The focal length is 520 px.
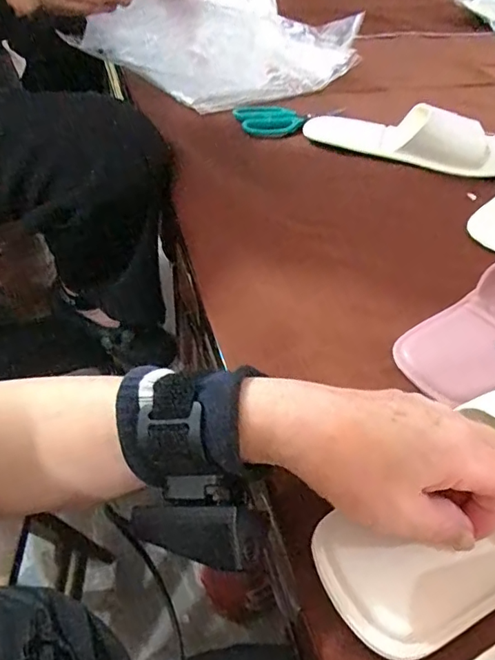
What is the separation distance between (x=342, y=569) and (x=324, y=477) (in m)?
0.057

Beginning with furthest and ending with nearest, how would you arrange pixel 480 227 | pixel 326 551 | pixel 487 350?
pixel 480 227 > pixel 487 350 > pixel 326 551

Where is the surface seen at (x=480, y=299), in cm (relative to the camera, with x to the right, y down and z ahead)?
(18.7, -2.4, 41.1)

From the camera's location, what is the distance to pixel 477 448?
23.1cm

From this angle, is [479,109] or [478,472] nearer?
[478,472]

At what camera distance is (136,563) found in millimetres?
1034

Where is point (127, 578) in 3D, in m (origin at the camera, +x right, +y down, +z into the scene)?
(-0.234, 0.485, 1.017)

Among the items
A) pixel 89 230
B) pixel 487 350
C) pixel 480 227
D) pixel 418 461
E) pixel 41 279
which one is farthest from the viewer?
pixel 41 279

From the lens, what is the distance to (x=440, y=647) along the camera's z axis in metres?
0.232

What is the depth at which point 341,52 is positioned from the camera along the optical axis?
79.0 centimetres

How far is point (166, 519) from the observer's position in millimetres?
266

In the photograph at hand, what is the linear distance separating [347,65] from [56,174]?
45.6cm

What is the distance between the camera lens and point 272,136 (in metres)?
0.636

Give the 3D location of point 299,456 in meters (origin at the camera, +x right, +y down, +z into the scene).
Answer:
(0.023, 0.056, 0.228)

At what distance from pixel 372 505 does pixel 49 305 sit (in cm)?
76.3

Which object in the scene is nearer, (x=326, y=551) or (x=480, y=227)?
(x=326, y=551)

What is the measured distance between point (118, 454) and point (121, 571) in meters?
0.877

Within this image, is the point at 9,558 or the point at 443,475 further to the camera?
the point at 9,558

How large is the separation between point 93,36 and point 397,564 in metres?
0.820

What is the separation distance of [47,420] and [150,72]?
2.076ft

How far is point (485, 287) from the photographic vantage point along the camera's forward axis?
1.374ft

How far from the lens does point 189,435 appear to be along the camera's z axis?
245 millimetres

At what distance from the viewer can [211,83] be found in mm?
807
